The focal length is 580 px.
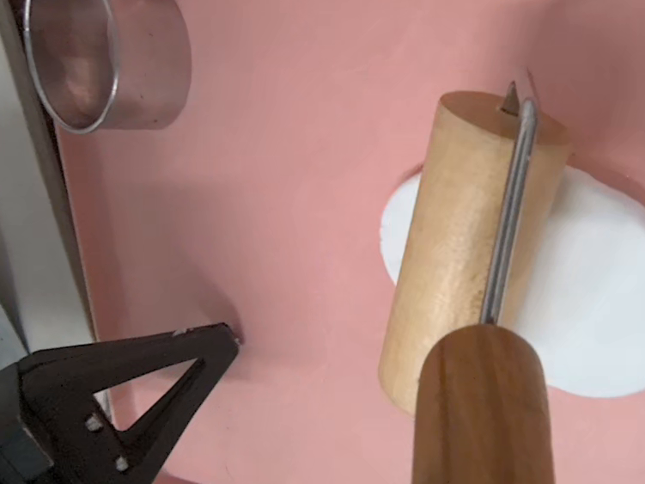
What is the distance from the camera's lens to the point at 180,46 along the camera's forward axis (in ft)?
0.958

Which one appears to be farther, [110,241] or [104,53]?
[110,241]

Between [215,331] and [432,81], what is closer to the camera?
[432,81]

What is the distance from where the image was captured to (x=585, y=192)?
16.5cm

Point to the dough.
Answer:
[613,296]

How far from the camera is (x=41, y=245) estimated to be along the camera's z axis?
427 mm

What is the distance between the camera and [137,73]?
0.278 meters

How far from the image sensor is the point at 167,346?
288mm

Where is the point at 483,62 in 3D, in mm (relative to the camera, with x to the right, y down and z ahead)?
(55, -57, 191)

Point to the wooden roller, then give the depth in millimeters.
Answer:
(459, 250), 158 millimeters

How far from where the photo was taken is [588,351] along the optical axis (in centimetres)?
17.5

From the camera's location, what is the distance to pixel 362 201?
238 millimetres

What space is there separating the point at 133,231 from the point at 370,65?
18.3 centimetres

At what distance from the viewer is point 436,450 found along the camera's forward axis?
89 mm

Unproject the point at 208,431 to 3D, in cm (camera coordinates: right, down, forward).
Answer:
(-5.6, 9.5, 34.2)

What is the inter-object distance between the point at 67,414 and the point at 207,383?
0.056 metres

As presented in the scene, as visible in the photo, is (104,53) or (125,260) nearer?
(104,53)

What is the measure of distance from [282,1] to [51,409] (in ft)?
0.574

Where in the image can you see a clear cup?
(105,53)

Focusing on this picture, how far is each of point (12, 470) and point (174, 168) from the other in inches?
5.50
